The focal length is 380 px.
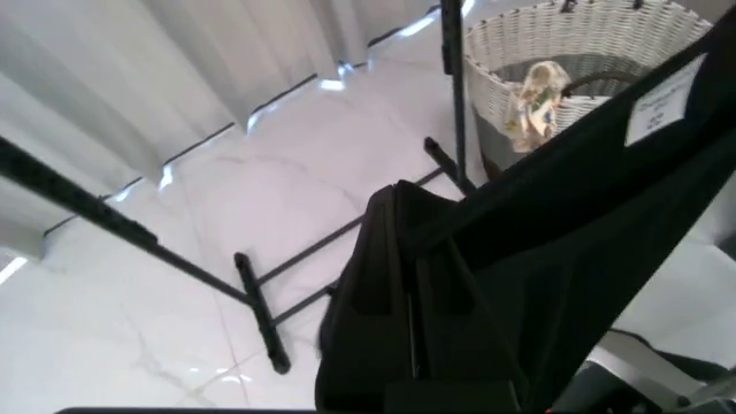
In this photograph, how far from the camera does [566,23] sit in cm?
84.6

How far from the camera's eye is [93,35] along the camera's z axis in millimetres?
1091

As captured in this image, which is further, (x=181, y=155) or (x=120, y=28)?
(x=181, y=155)

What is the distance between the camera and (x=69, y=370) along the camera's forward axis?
45.09 inches

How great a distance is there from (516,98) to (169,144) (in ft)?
4.384

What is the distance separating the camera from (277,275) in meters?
1.146

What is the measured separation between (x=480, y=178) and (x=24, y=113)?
1.414 metres

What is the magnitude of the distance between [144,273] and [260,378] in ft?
1.946

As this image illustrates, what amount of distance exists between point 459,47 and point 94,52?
1098mm

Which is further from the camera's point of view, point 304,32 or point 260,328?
point 304,32

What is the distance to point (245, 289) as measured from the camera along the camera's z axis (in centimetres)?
110.6

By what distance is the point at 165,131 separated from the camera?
143.6cm

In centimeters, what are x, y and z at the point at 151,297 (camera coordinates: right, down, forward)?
(-70.7, 28.7, 121.3)

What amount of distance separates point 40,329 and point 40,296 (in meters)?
0.137

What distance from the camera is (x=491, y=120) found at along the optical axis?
2.724 feet

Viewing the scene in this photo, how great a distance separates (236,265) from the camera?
1155mm

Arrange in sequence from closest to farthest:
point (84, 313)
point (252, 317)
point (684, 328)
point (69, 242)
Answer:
point (684, 328)
point (252, 317)
point (84, 313)
point (69, 242)

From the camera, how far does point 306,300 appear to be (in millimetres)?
1083

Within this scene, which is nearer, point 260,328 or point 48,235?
point 260,328

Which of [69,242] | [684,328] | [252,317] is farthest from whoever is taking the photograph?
[69,242]

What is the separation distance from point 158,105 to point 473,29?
1.122 metres

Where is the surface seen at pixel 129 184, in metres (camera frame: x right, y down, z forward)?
(-0.958, -0.101, 1.491)

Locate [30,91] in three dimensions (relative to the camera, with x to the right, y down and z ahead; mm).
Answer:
(-996, -351, 1090)
